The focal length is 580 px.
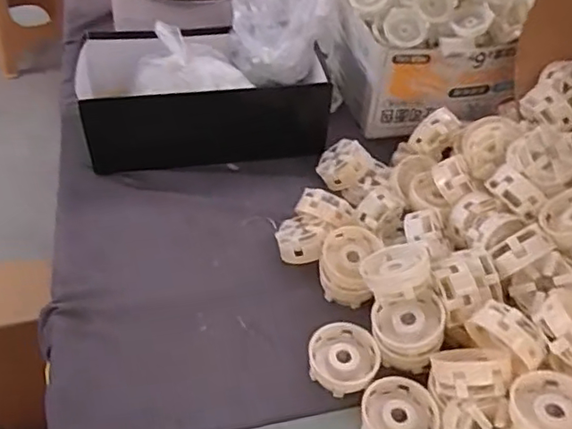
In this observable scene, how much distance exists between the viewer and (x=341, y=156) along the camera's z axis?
75.3 cm

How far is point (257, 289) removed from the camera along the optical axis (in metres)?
0.647

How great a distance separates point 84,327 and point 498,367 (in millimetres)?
408

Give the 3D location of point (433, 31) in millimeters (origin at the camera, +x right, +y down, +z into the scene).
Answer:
(193, -239, 767)

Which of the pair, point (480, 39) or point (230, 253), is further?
point (480, 39)

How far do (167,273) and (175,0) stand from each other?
0.538m

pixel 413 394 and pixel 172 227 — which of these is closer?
pixel 413 394

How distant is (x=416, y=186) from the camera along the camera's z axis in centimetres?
71.9

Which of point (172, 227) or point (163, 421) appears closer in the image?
point (163, 421)

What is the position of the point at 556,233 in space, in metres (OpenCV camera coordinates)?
(0.262, 0.019, 0.574)

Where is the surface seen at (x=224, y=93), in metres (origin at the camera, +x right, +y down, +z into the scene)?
(-0.079, -0.156, 0.746)

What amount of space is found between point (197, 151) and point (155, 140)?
6.0 cm

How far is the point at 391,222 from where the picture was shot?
2.264ft

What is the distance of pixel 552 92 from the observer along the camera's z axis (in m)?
0.702

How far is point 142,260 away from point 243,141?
0.233m

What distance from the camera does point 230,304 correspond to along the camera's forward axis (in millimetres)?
631

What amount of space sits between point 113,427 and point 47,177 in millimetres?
1783

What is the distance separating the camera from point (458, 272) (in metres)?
0.563

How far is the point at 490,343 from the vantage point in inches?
21.53

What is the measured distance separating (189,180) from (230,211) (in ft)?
0.258

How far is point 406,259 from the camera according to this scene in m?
0.587

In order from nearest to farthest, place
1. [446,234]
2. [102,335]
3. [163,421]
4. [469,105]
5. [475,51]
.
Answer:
[163,421]
[102,335]
[446,234]
[475,51]
[469,105]

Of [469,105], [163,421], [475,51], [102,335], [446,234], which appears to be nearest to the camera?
[163,421]
